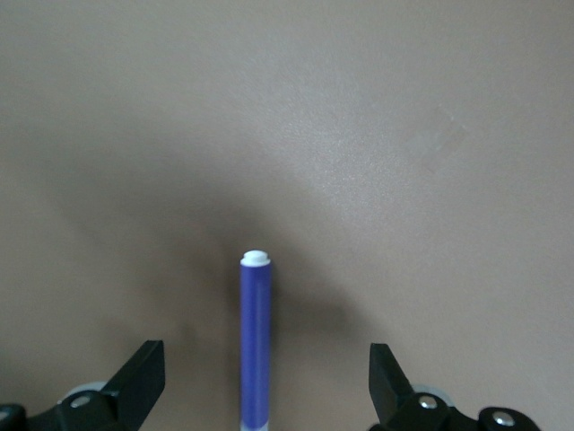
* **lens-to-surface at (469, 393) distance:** 189 mm
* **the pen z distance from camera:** 173 mm
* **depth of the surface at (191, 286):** 177 mm
